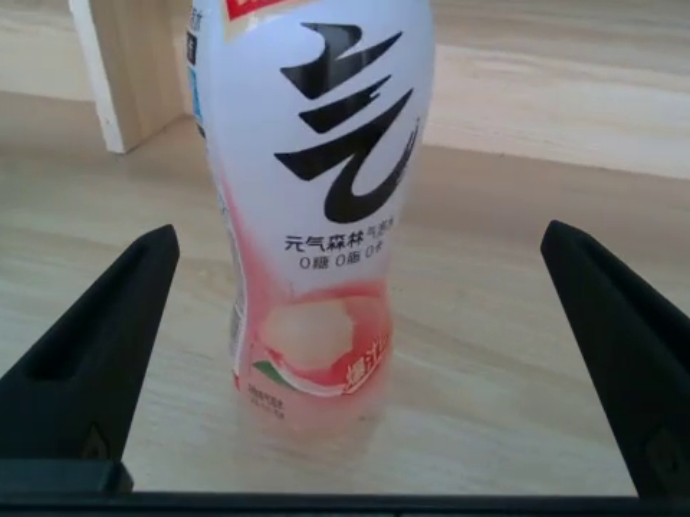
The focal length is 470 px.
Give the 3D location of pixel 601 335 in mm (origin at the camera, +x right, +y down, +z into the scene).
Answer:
(52, 16, 97)

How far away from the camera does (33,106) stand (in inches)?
19.44

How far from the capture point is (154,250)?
0.348 ft

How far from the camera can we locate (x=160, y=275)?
0.348 feet

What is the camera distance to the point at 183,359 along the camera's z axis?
230 mm

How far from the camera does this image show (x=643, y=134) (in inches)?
14.70

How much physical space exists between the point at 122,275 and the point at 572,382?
21.3 cm

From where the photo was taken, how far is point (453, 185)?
1.223ft

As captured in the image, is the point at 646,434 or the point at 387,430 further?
the point at 387,430

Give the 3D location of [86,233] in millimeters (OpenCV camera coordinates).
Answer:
(-174, -17, 313)

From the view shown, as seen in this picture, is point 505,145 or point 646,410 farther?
point 505,145

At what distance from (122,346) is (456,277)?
0.23m

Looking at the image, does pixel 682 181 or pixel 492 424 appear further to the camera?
pixel 682 181

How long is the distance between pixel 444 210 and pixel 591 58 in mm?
153

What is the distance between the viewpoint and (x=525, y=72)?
1.199ft

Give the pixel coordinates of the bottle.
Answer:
[318, 187]

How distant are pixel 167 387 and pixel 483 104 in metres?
0.32

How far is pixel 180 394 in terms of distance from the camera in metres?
0.21
